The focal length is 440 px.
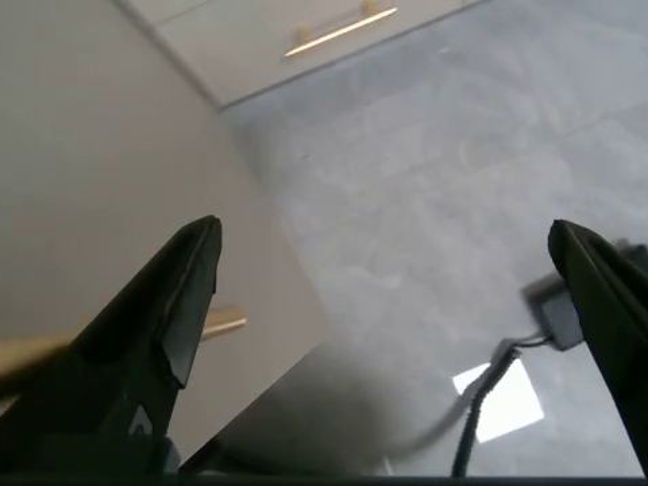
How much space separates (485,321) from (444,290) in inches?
3.29

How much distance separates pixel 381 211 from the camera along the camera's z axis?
0.76 metres

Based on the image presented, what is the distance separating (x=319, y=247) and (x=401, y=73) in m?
0.34

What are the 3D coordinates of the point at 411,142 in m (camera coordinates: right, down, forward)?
(0.152, -0.175, 0.765)

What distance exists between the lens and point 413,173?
0.76 m

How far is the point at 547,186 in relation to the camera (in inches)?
28.48

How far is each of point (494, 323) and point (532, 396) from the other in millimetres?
133

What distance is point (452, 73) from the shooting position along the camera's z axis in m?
0.77

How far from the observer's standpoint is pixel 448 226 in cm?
73.8

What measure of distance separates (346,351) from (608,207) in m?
0.49

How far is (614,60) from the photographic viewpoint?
2.411 feet

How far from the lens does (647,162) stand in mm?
698

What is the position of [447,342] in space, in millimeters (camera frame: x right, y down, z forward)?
(203, 163, 714)

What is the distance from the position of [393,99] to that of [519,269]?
36.5cm

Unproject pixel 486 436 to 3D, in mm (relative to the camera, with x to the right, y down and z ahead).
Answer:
(269, 320, 710)

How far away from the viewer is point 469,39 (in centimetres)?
76.9

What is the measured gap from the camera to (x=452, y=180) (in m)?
0.75

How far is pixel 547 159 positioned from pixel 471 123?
0.468ft
